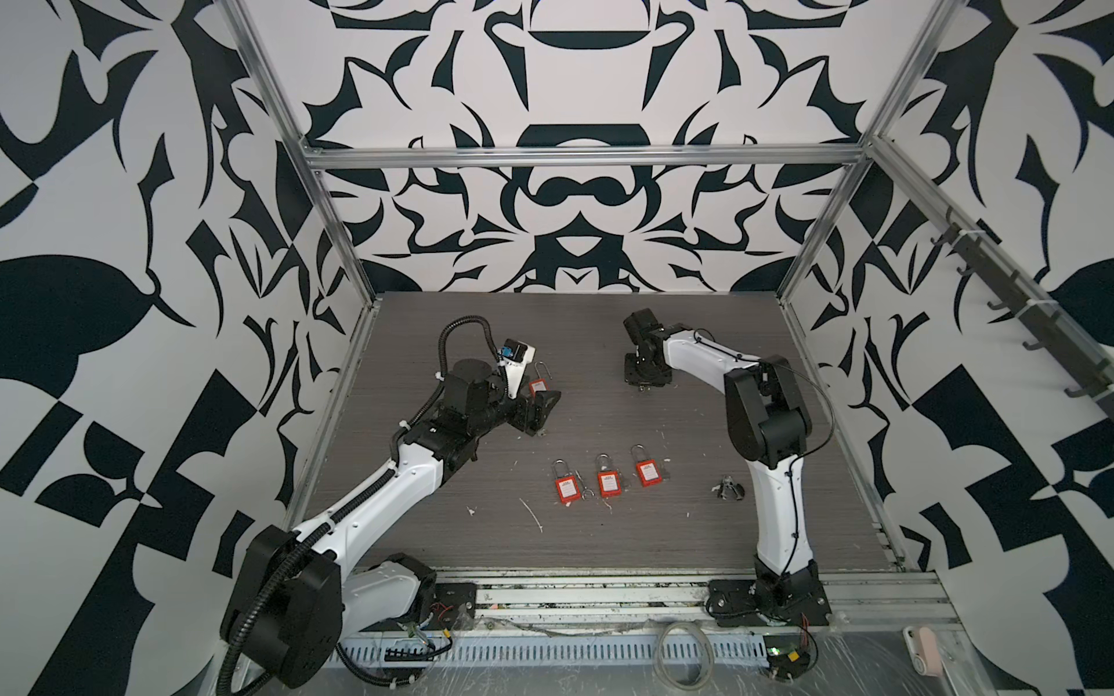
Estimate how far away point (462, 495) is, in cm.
87.8
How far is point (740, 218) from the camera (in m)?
1.112
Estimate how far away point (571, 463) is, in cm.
92.5
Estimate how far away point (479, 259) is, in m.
1.197
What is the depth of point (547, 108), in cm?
90.2
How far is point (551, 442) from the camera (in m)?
0.961
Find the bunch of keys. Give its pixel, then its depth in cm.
(738, 490), 86.8 cm
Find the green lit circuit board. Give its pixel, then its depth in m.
(788, 654), 0.714 m
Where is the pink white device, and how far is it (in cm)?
(922, 644), 68.9 cm
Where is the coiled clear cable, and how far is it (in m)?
(658, 649), 0.705 m
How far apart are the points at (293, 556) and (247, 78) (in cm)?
86.8
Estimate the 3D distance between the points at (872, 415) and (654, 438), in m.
0.468
